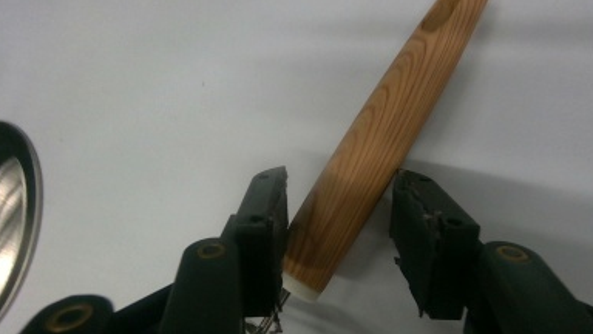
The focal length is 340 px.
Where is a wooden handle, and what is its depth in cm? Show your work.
Location: (376, 143)
Opposite edges: (354, 123), (405, 154)
Span in the image = √((405 - 354)² + (154 - 123)²) = 60 px
True span ≈ 2.1 cm
Depth = focal length · true span / span in the image = 340 · 2.1 / 60 = 11.9 cm
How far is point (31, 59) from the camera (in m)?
0.224
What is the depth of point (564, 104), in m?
0.107
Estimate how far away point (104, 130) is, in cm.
18.4
